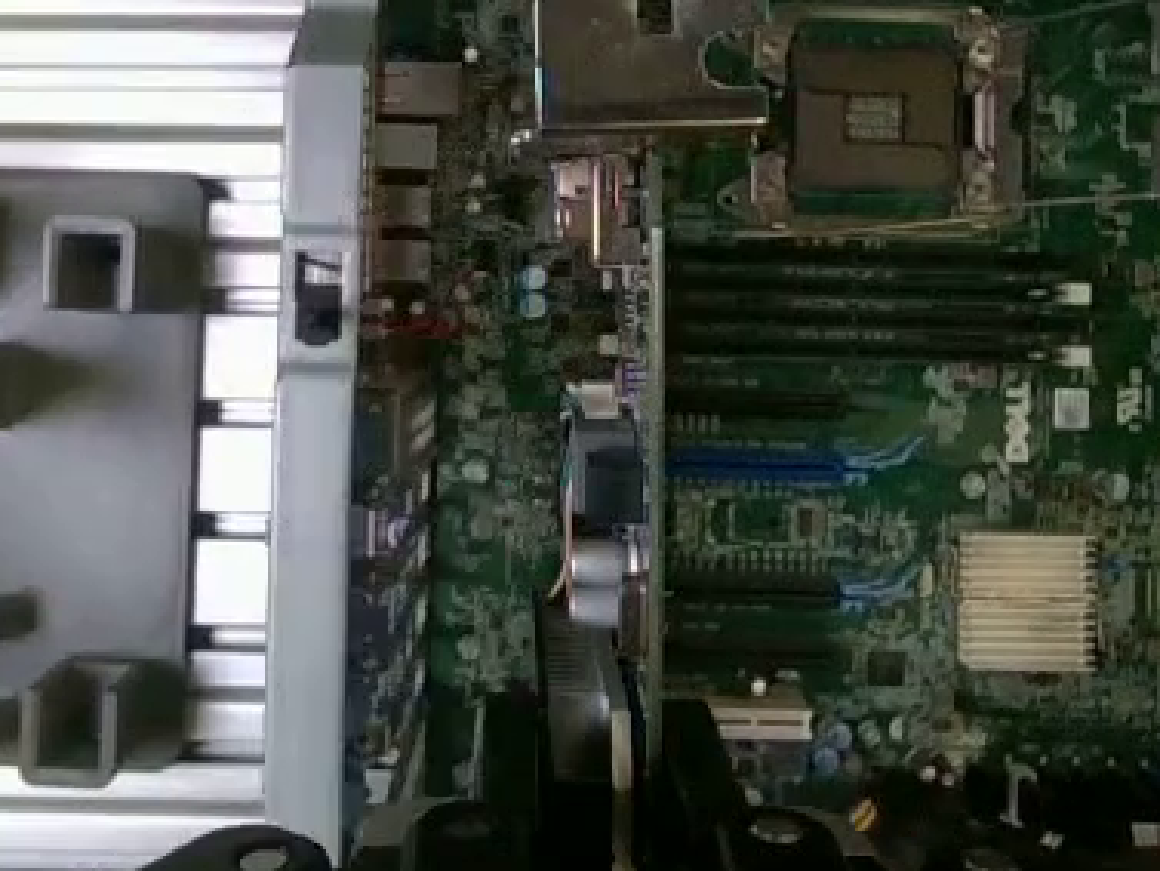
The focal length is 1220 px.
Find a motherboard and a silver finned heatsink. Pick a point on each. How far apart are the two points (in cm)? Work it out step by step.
Motherboard: pixel (841, 216), depth ≈ 40.5 cm
Silver finned heatsink: pixel (1026, 586), depth ≈ 40.0 cm
Difference across the image ≈ 13.7 cm
Depth difference = 40.5 - 40.0 = 0.5 cm
Total distance = √(difference across the image² + depth difference²) = √(13.7² + 0.5²) = 13.7 cm
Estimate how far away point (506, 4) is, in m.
0.411
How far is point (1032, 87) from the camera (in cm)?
40.7
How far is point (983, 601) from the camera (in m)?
0.398
